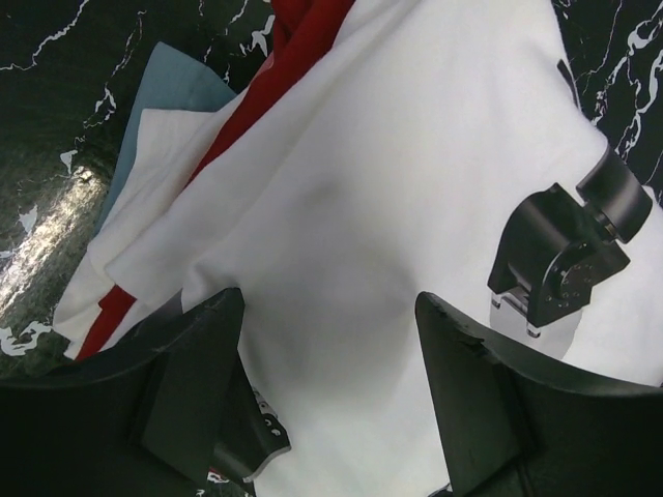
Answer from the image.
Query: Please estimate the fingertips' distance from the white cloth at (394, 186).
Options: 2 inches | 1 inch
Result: 2 inches
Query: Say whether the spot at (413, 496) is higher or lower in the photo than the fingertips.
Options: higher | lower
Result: lower
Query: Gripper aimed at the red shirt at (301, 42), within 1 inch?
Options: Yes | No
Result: No
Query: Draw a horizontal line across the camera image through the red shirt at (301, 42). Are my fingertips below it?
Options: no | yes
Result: yes
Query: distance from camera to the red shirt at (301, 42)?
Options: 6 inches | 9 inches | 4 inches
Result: 6 inches
